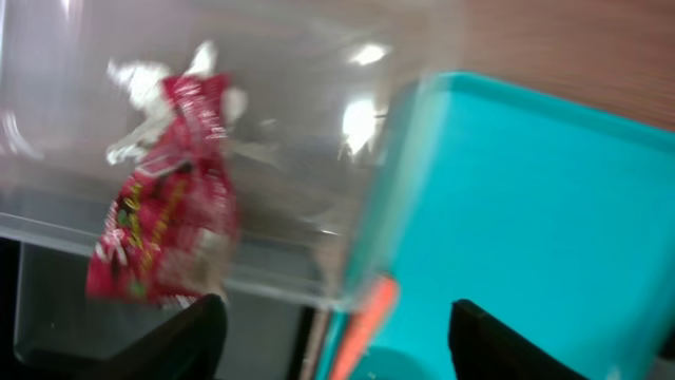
- What planar move lines the claw up with the carrot at column 359, row 333, no forward motion?
A) 1.9 cm right / 17.3 cm up
B) 1.9 cm right / 17.3 cm down
- B
- Would a 20 cm advance of the TCP along its approach vector fall short of the carrot at column 359, row 333?
A) No
B) Yes
- A
- Does the end effector have to travel left to line up with the red-and-silver snack wrapper at column 164, row 211?
A) No
B) Yes
- B
- Operator question: is the teal tray at column 527, row 181 on the right of the gripper?
A) Yes
B) No
- A
- How deep is the teal tray at column 527, row 181 relative to the fingertips, in the gripper's pointing direction?
A) 20.8 cm
B) 51.8 cm
C) 13.2 cm
D) 32.8 cm
- A
